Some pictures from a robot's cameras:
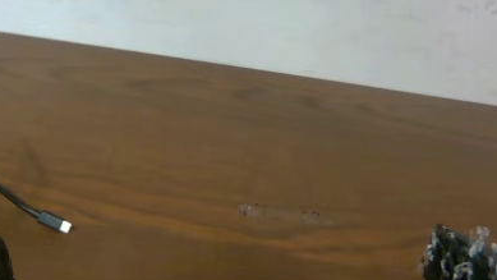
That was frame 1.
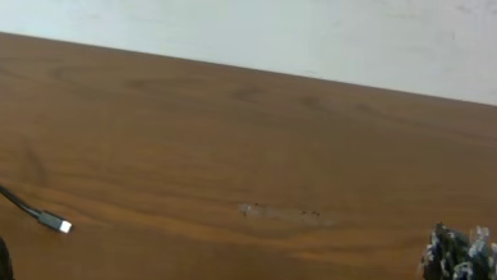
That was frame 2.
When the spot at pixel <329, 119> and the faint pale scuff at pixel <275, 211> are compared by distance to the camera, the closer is the faint pale scuff at pixel <275, 211>.
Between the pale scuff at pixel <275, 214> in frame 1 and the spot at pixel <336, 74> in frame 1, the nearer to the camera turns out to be the pale scuff at pixel <275, 214> in frame 1.
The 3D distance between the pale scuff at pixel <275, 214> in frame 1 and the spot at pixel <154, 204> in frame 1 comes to 0.103 m.
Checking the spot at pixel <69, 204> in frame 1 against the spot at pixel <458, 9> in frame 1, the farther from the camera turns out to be the spot at pixel <458, 9> in frame 1.
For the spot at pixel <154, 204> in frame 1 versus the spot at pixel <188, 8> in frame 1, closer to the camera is the spot at pixel <154, 204> in frame 1.
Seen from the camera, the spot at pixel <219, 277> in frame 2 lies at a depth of 0.298 m.
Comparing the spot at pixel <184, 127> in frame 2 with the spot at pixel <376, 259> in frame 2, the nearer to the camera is the spot at pixel <376, 259> in frame 2.
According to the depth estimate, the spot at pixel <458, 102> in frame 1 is 0.626 m from the camera.
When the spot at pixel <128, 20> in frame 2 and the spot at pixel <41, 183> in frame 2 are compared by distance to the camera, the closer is the spot at pixel <41, 183> in frame 2.
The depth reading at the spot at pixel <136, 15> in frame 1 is 0.576 m.
